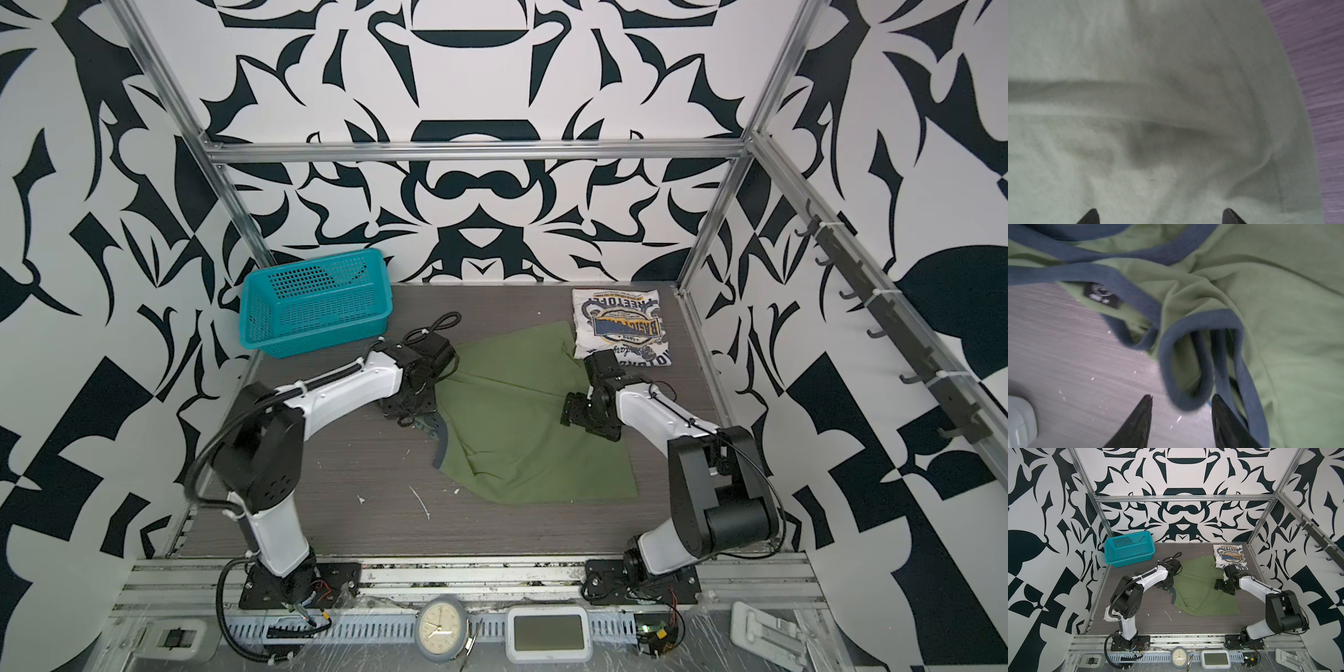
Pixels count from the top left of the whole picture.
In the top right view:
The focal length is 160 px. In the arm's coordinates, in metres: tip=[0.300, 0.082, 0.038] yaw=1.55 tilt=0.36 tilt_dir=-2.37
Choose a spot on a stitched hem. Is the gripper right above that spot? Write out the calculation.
Stitched hem: pixel (1277, 94)
Going straight down, the gripper lands at: (1170, 191)
Gap right in the picture ≈ 0.063 m
Gap up in the picture ≈ 0.066 m
Picture right, in the arm's axes = (cos(yaw), sin(yaw)) = (cos(1.55), sin(1.55)) = (0.021, 1.000)
Picture up, in the arm's axes = (-sin(yaw), cos(yaw)) = (-1.000, 0.021)
Move = gap right × picture right + gap up × picture up = 0.063 × (0.021, 1.000) + 0.066 × (-1.000, 0.021) = (-0.065, 0.064) m
New position = tip + move = (0.300, 0.082) + (-0.065, 0.064) = (0.235, 0.146) m
Length of the move = √((-0.065)² + 0.064²) = 0.091 m
Lined up (within 0.02 m)? 0.091 ≥ 0.02, so no
